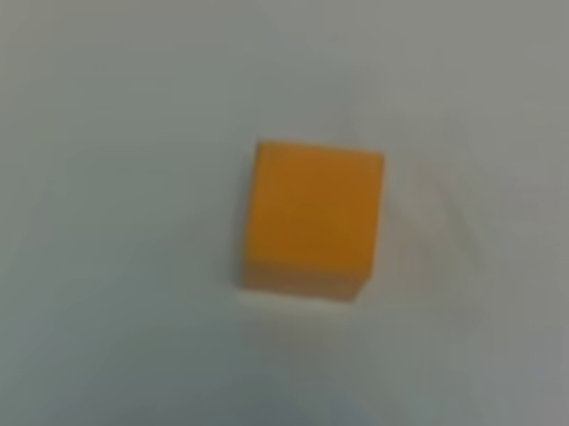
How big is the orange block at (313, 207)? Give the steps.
Real size ~ 4.8 cm
Opposite edges: (303, 294), (321, 148)
Apparent size = sqrt((321 - 303)**2 + (294 - 148)**2) = 147 px
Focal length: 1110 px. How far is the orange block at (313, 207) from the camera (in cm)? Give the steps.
Distance from the camera = focal length * real size / apparent size = 1110 * 4.8 / 147 = 36.2 cm
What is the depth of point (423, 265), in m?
0.381
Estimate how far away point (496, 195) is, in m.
0.385
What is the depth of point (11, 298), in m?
0.387
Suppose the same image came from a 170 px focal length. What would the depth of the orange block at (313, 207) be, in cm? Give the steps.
Distance from the camera = focal length * real size / apparent size = 170 * 4.8 / 147 = 5.6 cm
